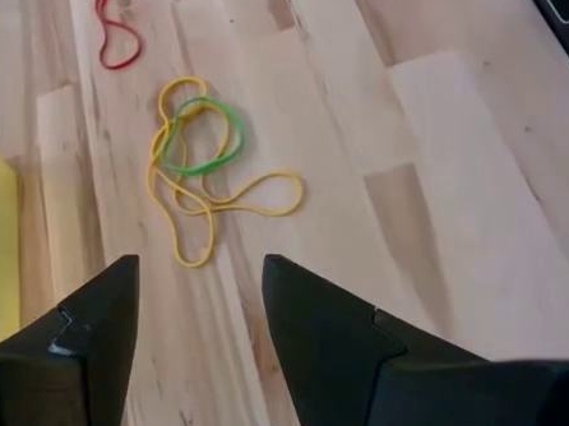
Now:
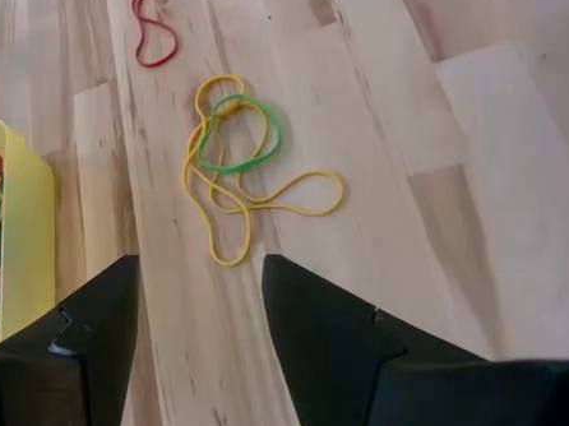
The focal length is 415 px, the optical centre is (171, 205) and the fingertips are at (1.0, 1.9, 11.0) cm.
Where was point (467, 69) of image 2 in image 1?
[418, 74]
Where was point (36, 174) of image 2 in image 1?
out of view
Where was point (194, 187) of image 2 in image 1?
[158, 189]
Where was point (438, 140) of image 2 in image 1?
[392, 142]
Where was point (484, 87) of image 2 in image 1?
[432, 91]
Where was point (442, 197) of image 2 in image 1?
[395, 195]
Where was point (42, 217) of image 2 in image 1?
[5, 222]
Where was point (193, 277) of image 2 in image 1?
[158, 279]
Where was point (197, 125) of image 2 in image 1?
[160, 127]
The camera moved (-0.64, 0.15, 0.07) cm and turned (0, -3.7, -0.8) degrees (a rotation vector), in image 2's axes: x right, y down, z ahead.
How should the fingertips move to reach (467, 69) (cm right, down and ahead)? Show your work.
Same point in image 1: (418, 74)
Lens distortion: small
Without the rotation = (418, 74) rotated by (0, 3.7, 0.8) degrees = (458, 72)
Shift in x = 458 - 467 = -9 px, too small to triangulate
Estimated depth ≈ 25.6 cm
Right of the camera ≈ 18.5 cm
Down from the camera ≈ -8.5 cm
From the fingertips = (right, down, depth) - fingertips = (18.5, -8.5, 25.6) - (1.0, 1.9, 11.0) = (17.5, -10.4, 14.6) cm
Between the fingers? no
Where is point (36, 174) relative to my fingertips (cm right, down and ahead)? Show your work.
Same point in image 1: out of view, so can't triangulate
Estimated depth ≈ 31.5 cm
Right of the camera = (x - centre x) · depth / focal length = (36 - 171) · 31.5 / 415 = -10.2 cm
Down from the camera = (y - centre y) · depth / focal length = (174 - 205) · 31.5 / 415 = -2.4 cm
From the fingertips = (right, down, depth) - fingertips = (-10.2, -2.4, 31.5) - (1.0, 1.9, 11.0) = (-11.2, -4.3, 20.5) cm
Between the fingers? no
